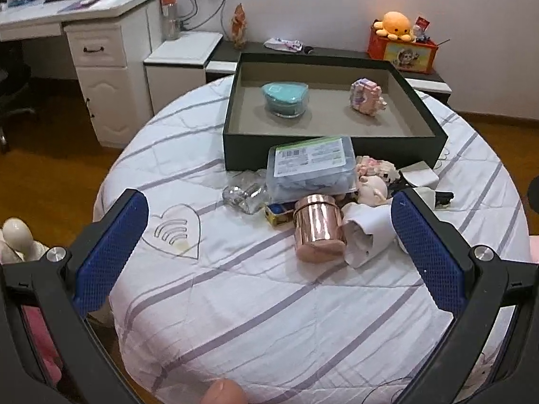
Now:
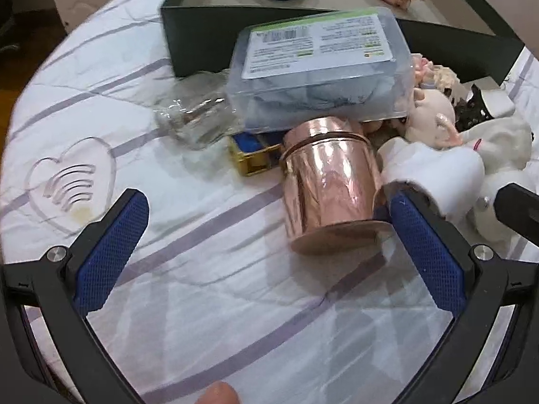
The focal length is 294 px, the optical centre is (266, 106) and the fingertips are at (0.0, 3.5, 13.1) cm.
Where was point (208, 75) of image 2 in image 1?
[251, 172]
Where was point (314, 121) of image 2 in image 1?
[309, 196]
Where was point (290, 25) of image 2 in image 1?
[296, 147]
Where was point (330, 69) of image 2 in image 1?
[316, 171]
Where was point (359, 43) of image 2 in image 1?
[331, 157]
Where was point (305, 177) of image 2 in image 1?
[304, 222]
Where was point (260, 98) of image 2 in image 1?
[282, 186]
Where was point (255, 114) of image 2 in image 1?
[279, 194]
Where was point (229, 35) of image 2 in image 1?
[262, 149]
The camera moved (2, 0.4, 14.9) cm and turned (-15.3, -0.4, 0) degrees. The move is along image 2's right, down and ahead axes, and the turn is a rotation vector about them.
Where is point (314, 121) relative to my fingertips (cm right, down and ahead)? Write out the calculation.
In image 1: (309, 196)
Lens distortion: small
Corrected for the turn = (309, 196) rotated by (15.3, 0.4, 0) degrees = (309, 115)
Parallax in y = 115 - 121 = -6 px, too small to triangulate
Depth by eye ≈ 13.3 cm
Right of the camera = (x - centre x) · depth / focal length = (314 - 266) · 13.3 / 294 = 2.2 cm
Down from the camera = (y - centre y) · depth / focal length = (121 - 106) · 13.3 / 294 = 0.7 cm
Offset = (right, down, depth) - fingertips = (2.2, 0.7, 13.3) - (0.0, 3.5, 13.1) = (2.2, -2.8, 0.2) cm
Between the fingers? no
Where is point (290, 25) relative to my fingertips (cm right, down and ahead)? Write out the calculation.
In image 1: (296, 147)
Lens distortion: small
Corrected for the turn = (296, 147) rotated by (15.3, 0.4, 0) degrees = (298, 68)
Parallax in y = 68 - 25 = 43 px
Pixels from centre = 68 - 106 = -38 px
Depth = (focal length · move down - pixels from centre · move ahead) / parallax = (294 · 0.4 - (-38) · 14.9) / 43 = (117.6 - (-566.2)) / 43 = 683.8 / 43 = 15.9 cm
Right of the camera ≈ 1.4 cm
Down from the camera ≈ -4.5 cm
Offset = (right, down, depth) - fingertips = (1.4, -4.5, 15.9) - (0.0, 3.5, 13.1) = (1.4, -8.0, 2.8) cm
Between the fingers? no
